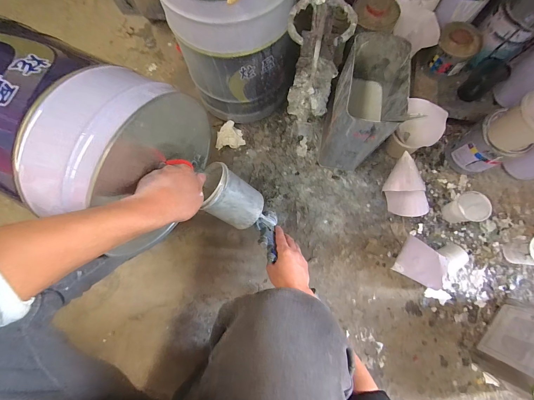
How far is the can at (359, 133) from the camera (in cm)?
57.6
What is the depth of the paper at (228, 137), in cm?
70.1
